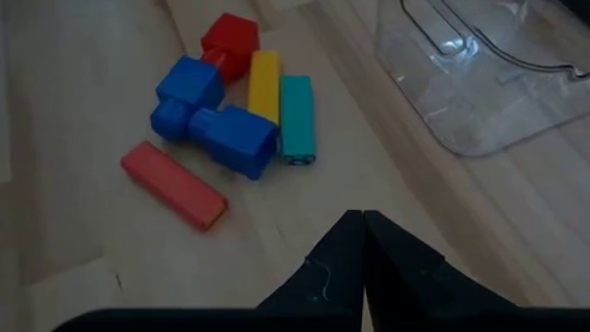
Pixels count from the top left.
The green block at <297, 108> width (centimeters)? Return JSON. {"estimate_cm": 2.5}
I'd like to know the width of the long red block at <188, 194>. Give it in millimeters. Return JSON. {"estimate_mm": 24}
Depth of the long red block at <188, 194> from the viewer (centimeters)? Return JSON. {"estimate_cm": 25.0}
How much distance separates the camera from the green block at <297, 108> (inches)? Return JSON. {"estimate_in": 11.6}
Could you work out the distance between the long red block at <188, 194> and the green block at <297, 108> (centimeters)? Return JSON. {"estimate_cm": 10.1}
